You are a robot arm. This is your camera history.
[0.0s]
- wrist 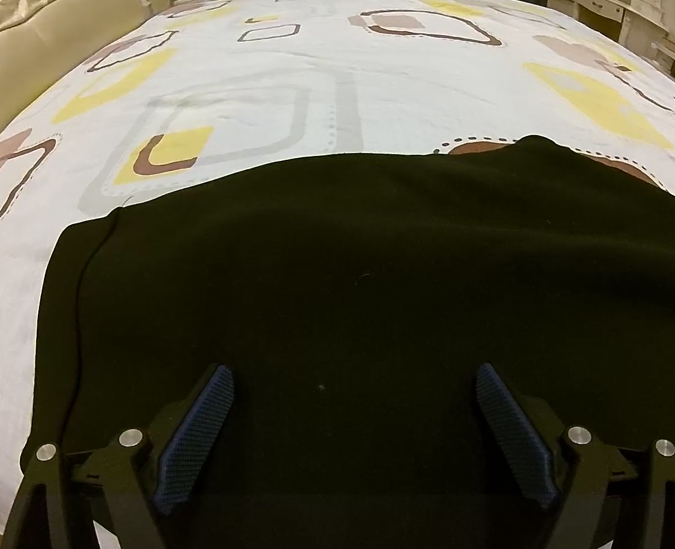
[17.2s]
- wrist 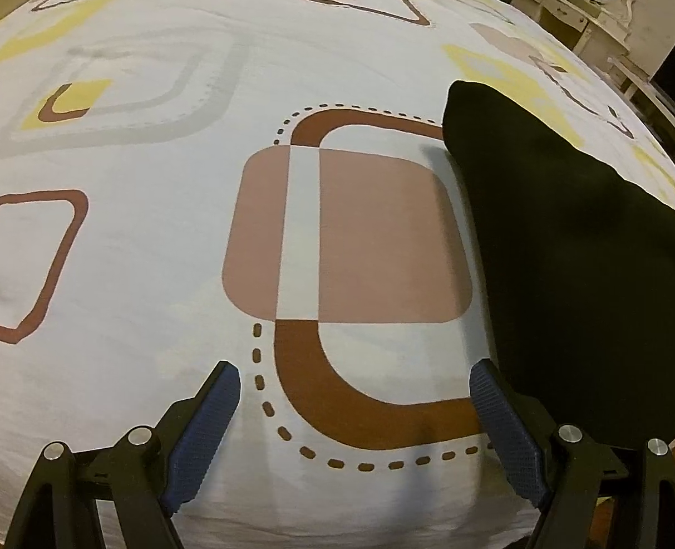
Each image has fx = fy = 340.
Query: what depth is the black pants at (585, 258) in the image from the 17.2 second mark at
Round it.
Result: About 14 centimeters from the camera.
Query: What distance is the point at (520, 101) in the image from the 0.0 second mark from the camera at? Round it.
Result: The point at (520, 101) in the image from the 0.0 second mark sits about 28 centimeters away.
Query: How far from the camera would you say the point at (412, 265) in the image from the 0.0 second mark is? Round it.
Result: Around 14 centimeters.
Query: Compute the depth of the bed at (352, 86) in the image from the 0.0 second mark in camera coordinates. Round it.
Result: The depth is 30 centimeters.
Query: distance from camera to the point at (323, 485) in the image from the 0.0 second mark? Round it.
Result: Estimated at 10 centimeters.
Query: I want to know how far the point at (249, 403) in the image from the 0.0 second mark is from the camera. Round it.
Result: The camera is 11 centimeters from the point at (249, 403) in the image from the 0.0 second mark.
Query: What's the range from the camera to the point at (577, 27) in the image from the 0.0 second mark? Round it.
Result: Somewhere near 78 centimeters.
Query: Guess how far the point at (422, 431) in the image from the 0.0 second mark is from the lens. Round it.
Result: Roughly 11 centimeters from the viewpoint.
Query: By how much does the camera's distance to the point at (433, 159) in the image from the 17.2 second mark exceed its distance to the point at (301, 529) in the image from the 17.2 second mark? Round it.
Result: Depth difference is 13 centimeters.
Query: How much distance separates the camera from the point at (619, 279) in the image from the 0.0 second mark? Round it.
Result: Its depth is about 14 centimeters.
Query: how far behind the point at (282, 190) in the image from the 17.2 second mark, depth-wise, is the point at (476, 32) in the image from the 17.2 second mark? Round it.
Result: 33 centimeters, approximately.
